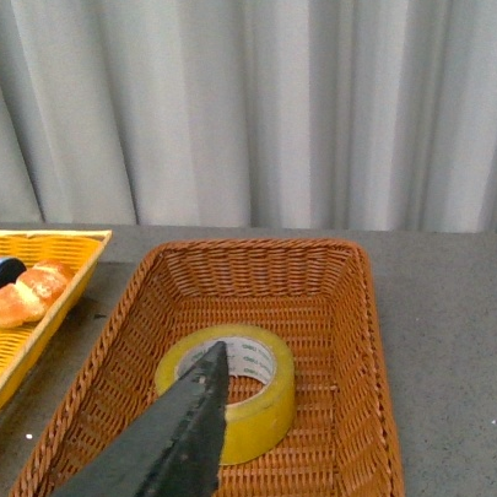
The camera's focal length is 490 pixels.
To point right at the basket at x=331, y=477, the image-frame shift for the gripper is down.
Measured from the camera, the basket at x=331, y=477 is 0.367 m away.
